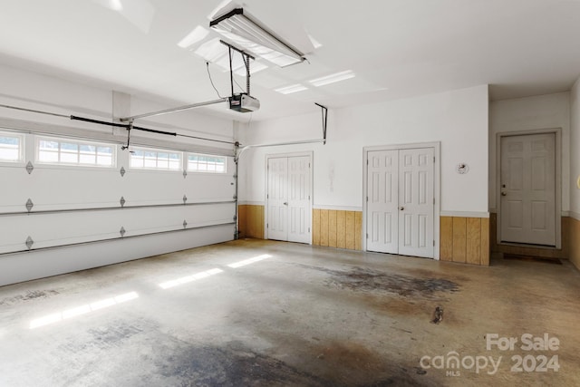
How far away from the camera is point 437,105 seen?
5.38m

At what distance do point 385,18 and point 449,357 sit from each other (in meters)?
3.07

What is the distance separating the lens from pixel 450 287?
3959 millimetres

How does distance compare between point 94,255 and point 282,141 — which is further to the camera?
point 282,141

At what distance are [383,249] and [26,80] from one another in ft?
20.8

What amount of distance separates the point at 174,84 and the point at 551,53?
5248 mm

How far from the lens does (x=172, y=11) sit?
113 inches

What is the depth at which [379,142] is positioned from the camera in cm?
596

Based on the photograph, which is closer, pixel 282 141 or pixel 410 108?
pixel 410 108

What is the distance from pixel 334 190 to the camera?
653cm

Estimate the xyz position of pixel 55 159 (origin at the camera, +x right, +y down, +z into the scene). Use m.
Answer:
(-3.49, -0.51, 4.51)

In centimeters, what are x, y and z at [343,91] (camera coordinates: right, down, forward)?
(92, -177, 528)

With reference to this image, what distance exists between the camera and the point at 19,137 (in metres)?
4.17

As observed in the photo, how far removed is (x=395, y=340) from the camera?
2.62 m

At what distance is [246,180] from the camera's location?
7906mm

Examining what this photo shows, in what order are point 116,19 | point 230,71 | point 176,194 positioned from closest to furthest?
point 116,19 → point 230,71 → point 176,194

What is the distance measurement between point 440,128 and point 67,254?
21.2 feet

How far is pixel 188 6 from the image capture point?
2797 mm

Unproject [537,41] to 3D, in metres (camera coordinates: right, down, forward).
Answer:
(2.83, -1.74, 3.46)

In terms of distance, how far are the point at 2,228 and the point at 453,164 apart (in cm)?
682

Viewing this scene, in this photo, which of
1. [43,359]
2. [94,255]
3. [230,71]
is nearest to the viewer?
[43,359]

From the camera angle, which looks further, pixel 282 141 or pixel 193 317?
pixel 282 141

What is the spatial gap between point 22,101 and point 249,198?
189 inches
